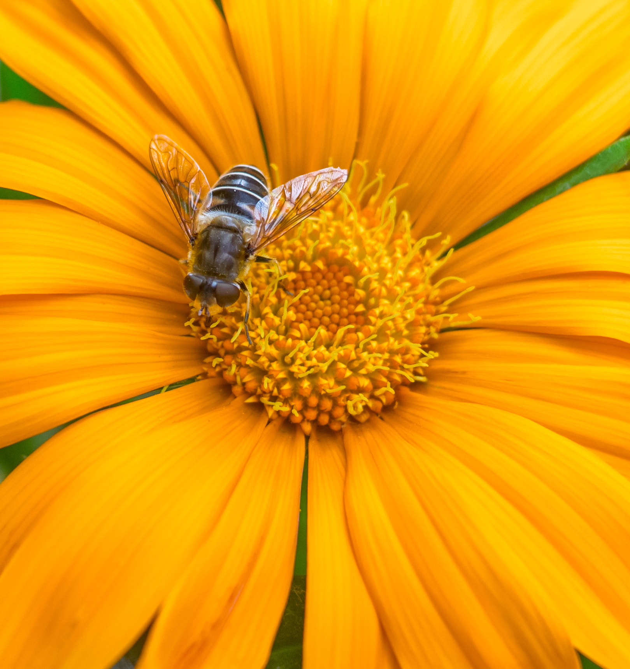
The hoverfly appears at a camera distance of 7cm.
